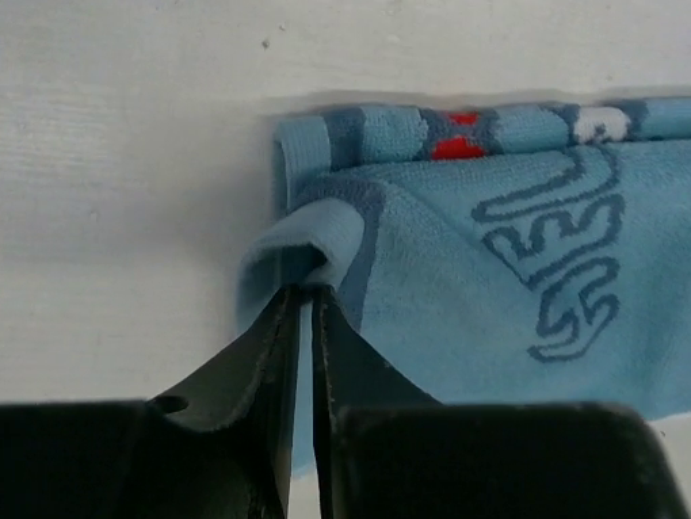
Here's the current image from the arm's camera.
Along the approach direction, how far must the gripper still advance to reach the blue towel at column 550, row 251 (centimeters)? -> 3.2 cm
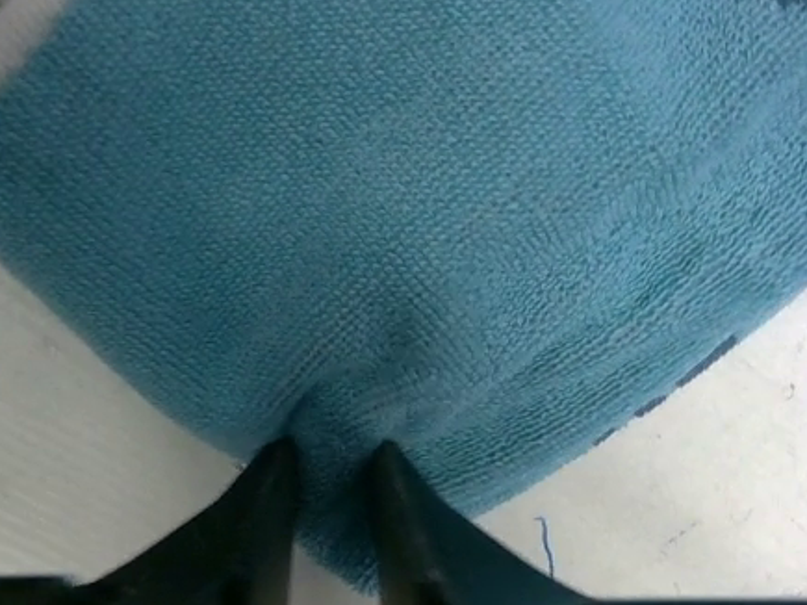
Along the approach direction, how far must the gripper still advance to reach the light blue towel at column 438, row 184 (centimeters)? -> 1.7 cm
